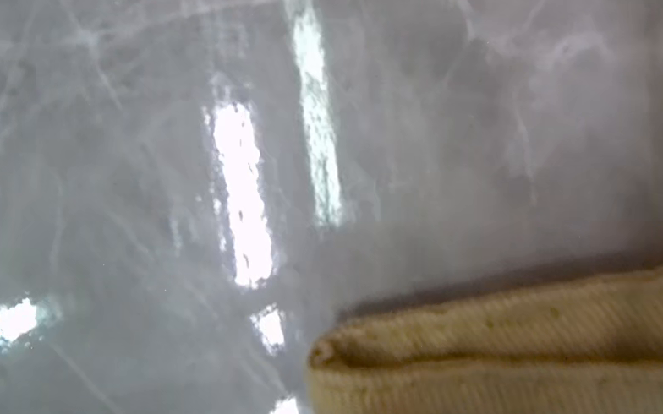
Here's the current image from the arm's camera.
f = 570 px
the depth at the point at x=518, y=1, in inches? 3.2 in
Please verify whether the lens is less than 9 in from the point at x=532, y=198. yes
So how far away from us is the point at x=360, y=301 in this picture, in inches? 3.9 in
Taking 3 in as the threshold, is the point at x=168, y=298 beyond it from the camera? yes
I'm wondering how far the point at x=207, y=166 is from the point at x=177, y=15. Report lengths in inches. 0.9 in
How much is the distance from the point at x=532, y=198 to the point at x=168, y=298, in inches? 2.6 in
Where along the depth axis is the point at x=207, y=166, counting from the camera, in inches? 3.9 in
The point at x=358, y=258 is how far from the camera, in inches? 3.8 in
